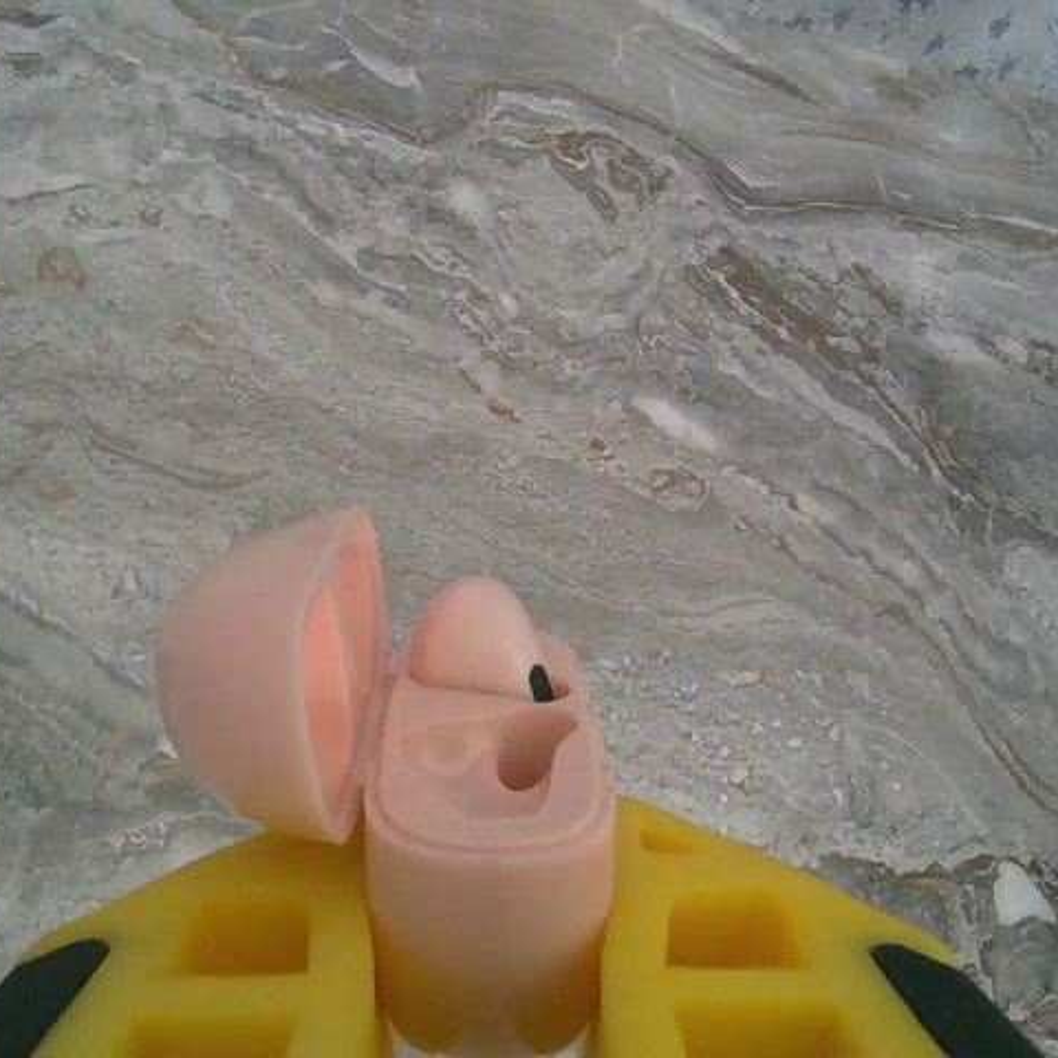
Judged by actual dimensions rather than image size, the smaller of the seated earbud and the lid is the seated earbud.
For the lid to get to the seated earbud, it must be dragged across the image to the right.
